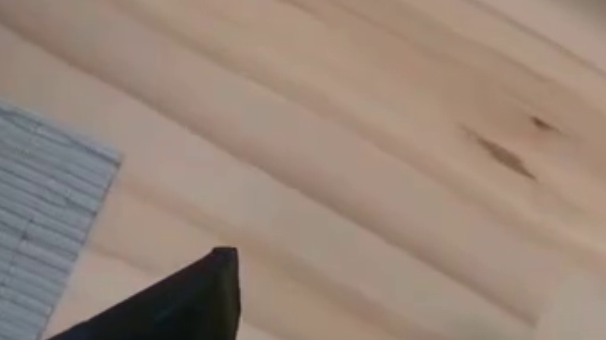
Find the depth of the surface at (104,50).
About 22.8 centimeters

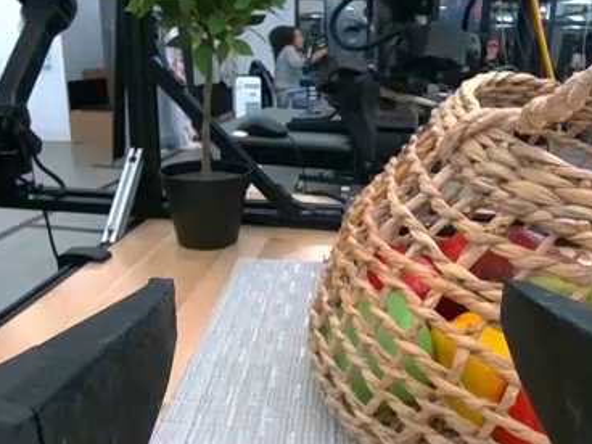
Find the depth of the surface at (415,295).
About 26.6 centimeters

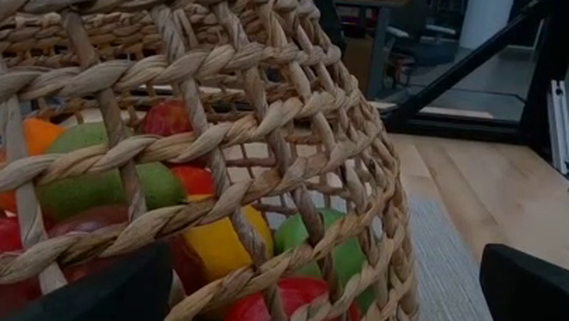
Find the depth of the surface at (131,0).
About 15.1 centimeters

